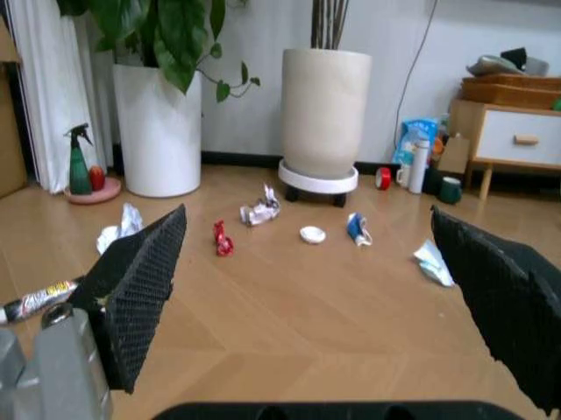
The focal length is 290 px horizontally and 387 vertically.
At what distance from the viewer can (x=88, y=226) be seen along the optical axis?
100.4 cm

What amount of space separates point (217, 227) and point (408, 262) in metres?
0.66

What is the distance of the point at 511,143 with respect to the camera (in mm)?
1461

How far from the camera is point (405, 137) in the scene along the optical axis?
5.500ft

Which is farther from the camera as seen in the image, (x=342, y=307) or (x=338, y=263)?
(x=338, y=263)

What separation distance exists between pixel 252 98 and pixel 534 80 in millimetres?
1462

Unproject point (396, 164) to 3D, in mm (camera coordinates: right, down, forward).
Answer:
(745, -228, 1780)

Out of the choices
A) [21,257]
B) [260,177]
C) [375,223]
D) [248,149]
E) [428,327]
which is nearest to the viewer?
[428,327]

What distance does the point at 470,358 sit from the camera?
0.65 m

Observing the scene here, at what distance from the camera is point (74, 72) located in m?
1.15

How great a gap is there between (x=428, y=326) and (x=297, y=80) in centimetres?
85.4

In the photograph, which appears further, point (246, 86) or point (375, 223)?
point (246, 86)

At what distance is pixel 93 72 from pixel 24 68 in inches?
9.33

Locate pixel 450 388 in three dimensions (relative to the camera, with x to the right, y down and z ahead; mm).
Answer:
(355, 273, 576)

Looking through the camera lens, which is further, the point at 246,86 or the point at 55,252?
the point at 246,86

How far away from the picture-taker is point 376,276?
2.919ft

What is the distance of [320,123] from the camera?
47.15 inches

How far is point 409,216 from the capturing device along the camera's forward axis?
129.7 centimetres

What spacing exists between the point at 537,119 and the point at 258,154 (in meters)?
1.49

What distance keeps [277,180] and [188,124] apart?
544 mm

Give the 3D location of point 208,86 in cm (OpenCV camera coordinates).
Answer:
(-41.2, -55.5, 165.4)

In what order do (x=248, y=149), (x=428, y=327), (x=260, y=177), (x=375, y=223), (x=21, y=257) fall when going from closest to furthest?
1. (x=428, y=327)
2. (x=21, y=257)
3. (x=375, y=223)
4. (x=260, y=177)
5. (x=248, y=149)

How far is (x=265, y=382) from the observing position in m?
0.56
